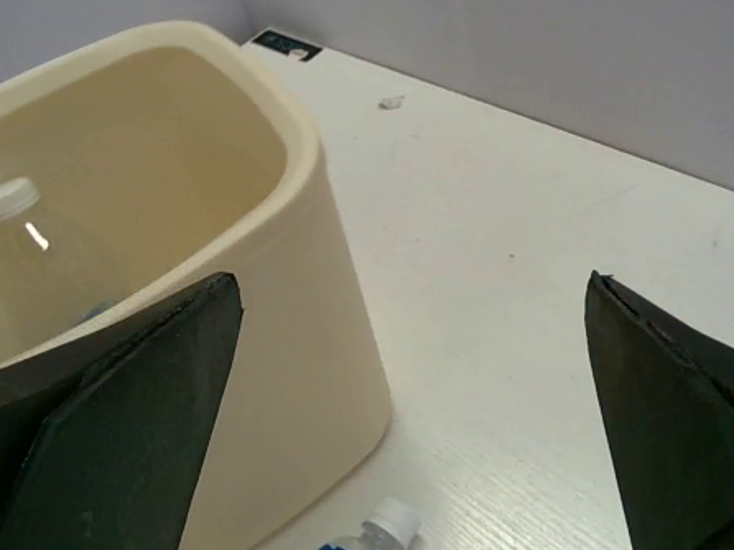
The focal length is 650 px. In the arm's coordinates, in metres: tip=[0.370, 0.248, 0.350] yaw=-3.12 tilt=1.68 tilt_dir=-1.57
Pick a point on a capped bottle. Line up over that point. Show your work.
Capped bottle: pixel (4, 198)
Going straight down, the gripper lands: below the image
Error right in the image ≈ -0.261 m
Error up in the image ≈ 0.177 m
Image right, in the arm's axes = (cos(yaw), sin(yaw)) = (cos(-3.12), sin(-3.12)) = (-1.000, -0.022)
Image up, in the arm's axes = (-sin(yaw), cos(yaw)) = (0.022, -1.000)
Move = error right × image right + error up × image up = -0.261 × (-1.000, -0.022) + 0.177 × (0.022, -1.000) = (0.265, -0.171) m
Goal = tip + move = (0.370, 0.248) + (0.265, -0.171) = (0.635, 0.077) m
Length of the move = √(0.265² + (-0.171)²) = 0.315 m
Lined up already (within 0.02 m)? 0.315 ≥ 0.02, so no
